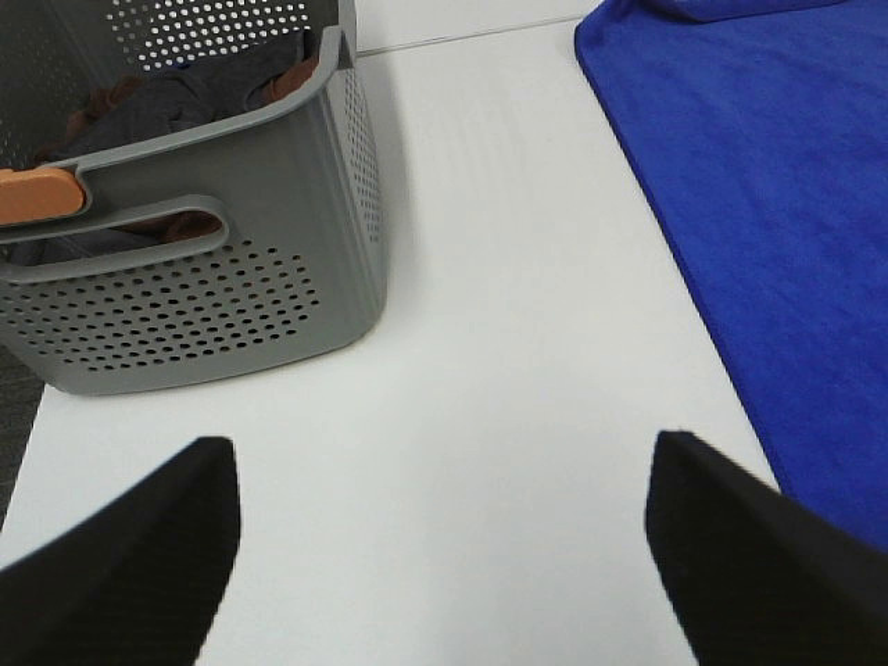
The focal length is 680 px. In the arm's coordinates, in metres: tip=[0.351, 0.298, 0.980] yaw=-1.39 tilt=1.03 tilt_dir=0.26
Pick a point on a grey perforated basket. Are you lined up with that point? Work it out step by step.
Grey perforated basket: pixel (210, 265)
Going straight down, the gripper lands: below the image
Error right in the image ≈ -0.139 m
Error up in the image ≈ 0.190 m
Image right, in the arm's axes = (cos(yaw), sin(yaw)) = (cos(-1.39), sin(-1.39)) = (0.180, -0.984)
Image up, in the arm's axes = (-sin(yaw), cos(yaw)) = (0.984, 0.180)
Move = error right × image right + error up × image up = -0.139 × (0.180, -0.984) + 0.190 × (0.984, 0.180) = (0.162, 0.171) m
New position = tip + move = (0.351, 0.298) + (0.162, 0.171) = (0.513, 0.469) m
Length of the move = √(0.162² + 0.171²) = 0.236 m
Lined up (within 0.02 m)? 0.236 ≥ 0.02, so no
